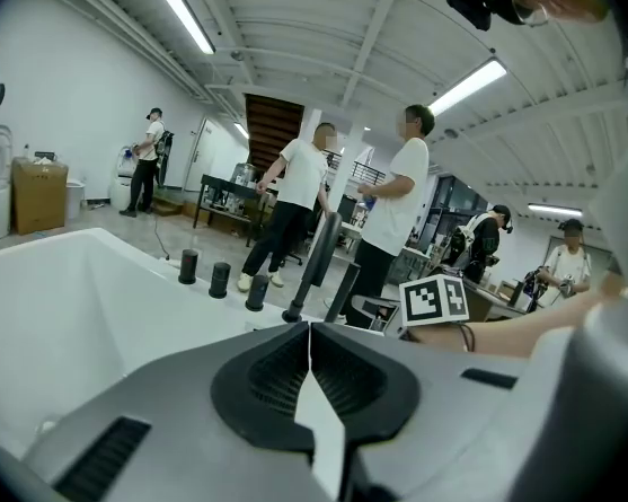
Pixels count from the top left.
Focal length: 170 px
I need to know: is the surface at column 440, row 293 over 0.46 meters from the camera?
(A) Yes (B) No

B

What's nearer the camera in this picture, the surface at column 338, row 265 or the surface at column 178, row 249?
(A) the surface at column 178, row 249 (B) the surface at column 338, row 265

A

Tell me the distance from the camera to the surface at column 231, row 187.
(A) 0.5 meters (B) 2.3 meters (C) 1.1 meters

B

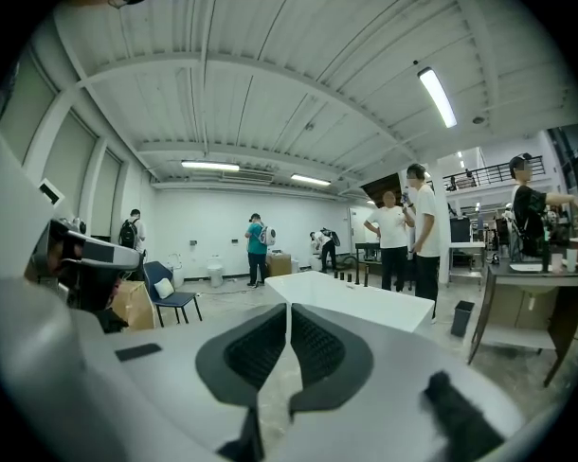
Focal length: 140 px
I need to know: is the surface at column 377, row 314 over 0.8 meters from the camera?
(A) No (B) Yes

B

What's nearer the camera in this picture, the surface at column 233, row 257 or the surface at column 346, row 249?
(A) the surface at column 233, row 257 (B) the surface at column 346, row 249

A

Tell me the distance from the camera to the surface at column 160, row 268.
(A) 0.9 meters (B) 1.4 meters

B

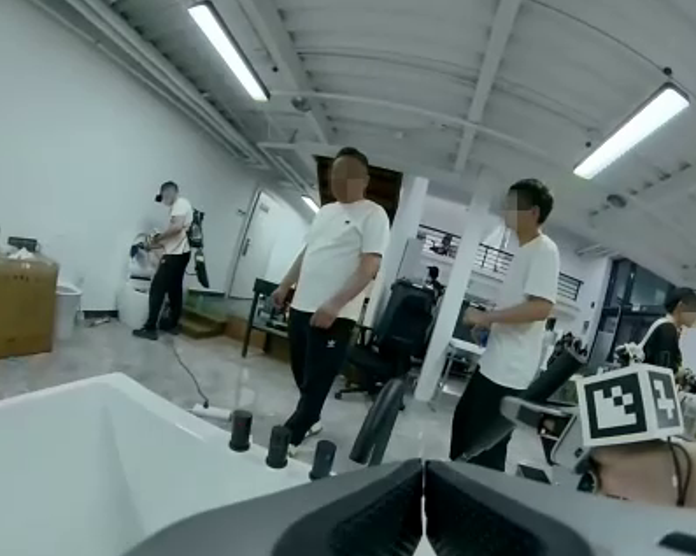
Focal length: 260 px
I need to know: is the surface at column 449, row 179 over 2 meters from the camera?
(A) Yes (B) No

A

What's nearer the camera in this picture, the surface at column 665, row 362 or the surface at column 400, row 213?
(A) the surface at column 400, row 213 (B) the surface at column 665, row 362

B

Tell me the distance from the camera to the surface at column 663, row 339.
(A) 5.3 meters (B) 1.5 meters (C) 2.8 meters (D) 0.8 meters

D

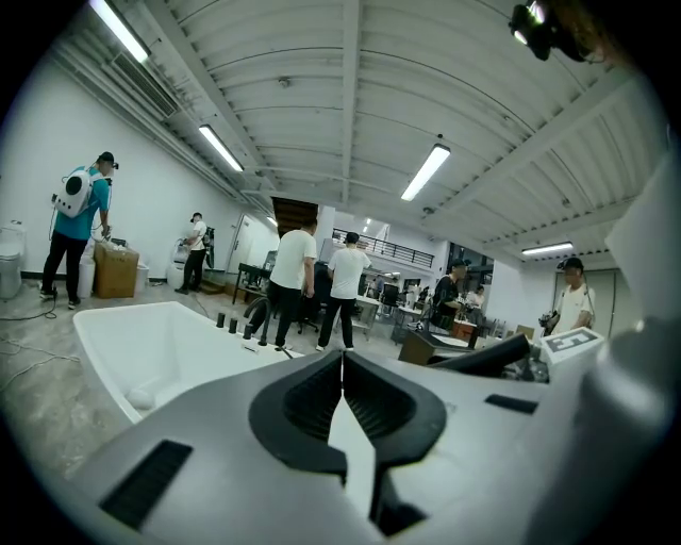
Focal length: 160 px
I need to know: is the surface at column 432, row 247 over 10 meters from the camera?
(A) No (B) Yes

A

What's nearer the camera in this picture, the surface at column 264, row 199 or the surface at column 484, row 242?
(A) the surface at column 484, row 242 (B) the surface at column 264, row 199

A

Tell me the distance from the camera to the surface at column 389, row 170.
(A) 3.4 meters (B) 1.0 meters (C) 1.6 meters (D) 2.3 meters

D

